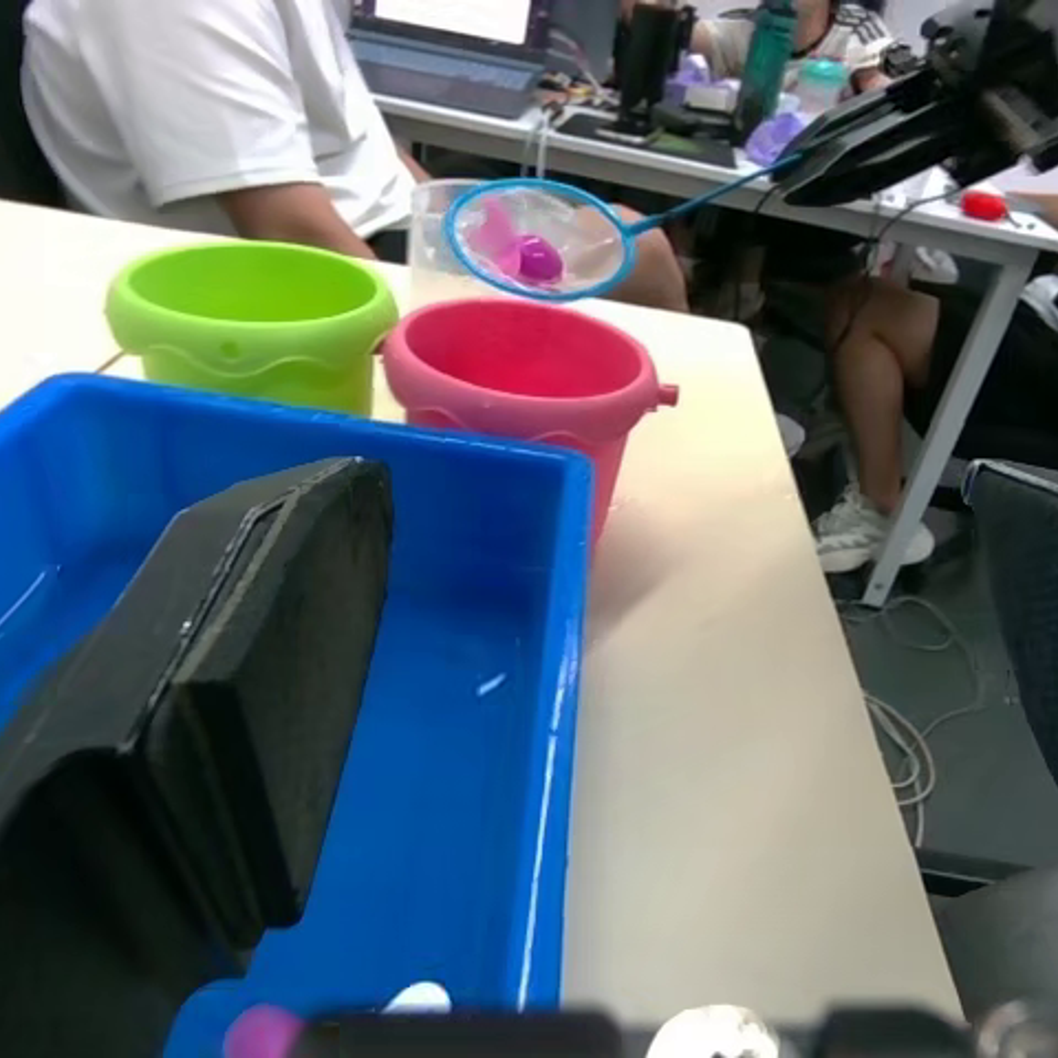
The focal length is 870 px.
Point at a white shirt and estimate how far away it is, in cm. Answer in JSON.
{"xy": [164, 104], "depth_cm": 77.6}
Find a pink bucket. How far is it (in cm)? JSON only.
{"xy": [486, 364], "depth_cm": 38.7}
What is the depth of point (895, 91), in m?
0.342
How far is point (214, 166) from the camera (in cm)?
79.5
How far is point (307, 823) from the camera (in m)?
0.071
